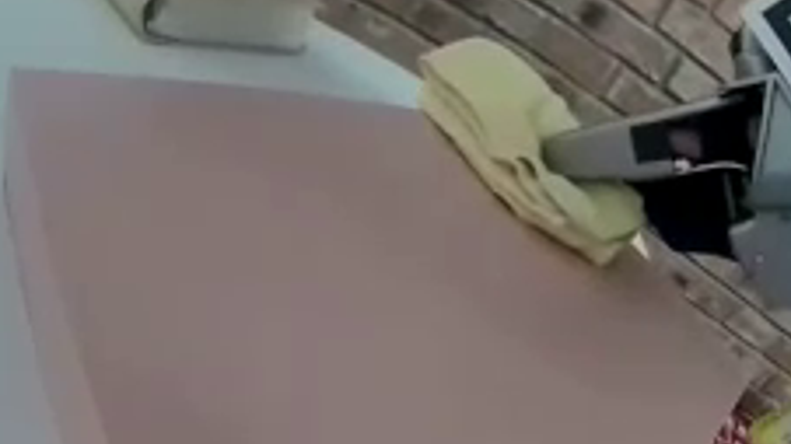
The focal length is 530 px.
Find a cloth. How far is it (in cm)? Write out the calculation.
Position in the image: (488, 99)
Edge pixels: (434, 53), (625, 243)
Size in pixels = √((625 - 434)² + (243 - 53)²) = 269 px
Actual size ≈ 15.3 cm
Distance from the camera = focal length × actual size / size in pixels = 530 × 15.3 / 269 = 30.1 cm
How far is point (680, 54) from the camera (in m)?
0.636
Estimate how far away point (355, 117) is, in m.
0.262
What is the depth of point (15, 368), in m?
0.157
